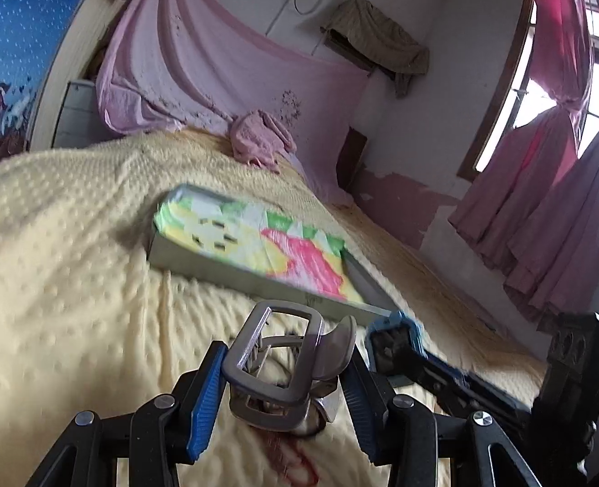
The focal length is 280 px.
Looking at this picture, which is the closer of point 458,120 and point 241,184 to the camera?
point 241,184

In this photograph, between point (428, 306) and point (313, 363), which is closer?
point (313, 363)

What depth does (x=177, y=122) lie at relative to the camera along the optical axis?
1140 mm

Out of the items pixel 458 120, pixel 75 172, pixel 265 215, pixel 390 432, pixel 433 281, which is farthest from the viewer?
pixel 458 120

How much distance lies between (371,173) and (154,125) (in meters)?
1.432

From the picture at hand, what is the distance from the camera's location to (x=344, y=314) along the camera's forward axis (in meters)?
0.328

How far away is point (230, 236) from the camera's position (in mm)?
412

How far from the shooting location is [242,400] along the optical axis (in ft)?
0.348

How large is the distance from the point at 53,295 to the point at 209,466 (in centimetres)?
15.2

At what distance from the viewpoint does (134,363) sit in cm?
14.3

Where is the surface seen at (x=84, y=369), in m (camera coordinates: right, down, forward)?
(-0.125, 0.070, 0.115)

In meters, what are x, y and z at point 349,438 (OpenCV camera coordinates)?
(0.042, 0.151, 0.179)

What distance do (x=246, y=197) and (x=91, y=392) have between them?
607 millimetres

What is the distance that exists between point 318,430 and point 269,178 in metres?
0.975

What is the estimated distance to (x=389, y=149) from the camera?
5.957ft

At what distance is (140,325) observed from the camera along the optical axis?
171mm

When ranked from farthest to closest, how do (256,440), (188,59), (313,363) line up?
(188,59), (256,440), (313,363)

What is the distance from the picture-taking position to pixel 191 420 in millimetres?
62

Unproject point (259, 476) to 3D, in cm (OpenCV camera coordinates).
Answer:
(-2.3, 13.9, 12.5)

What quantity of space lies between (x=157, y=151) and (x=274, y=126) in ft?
2.966

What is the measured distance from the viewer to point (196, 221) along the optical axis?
0.398 m

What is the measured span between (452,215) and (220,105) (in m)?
1.310
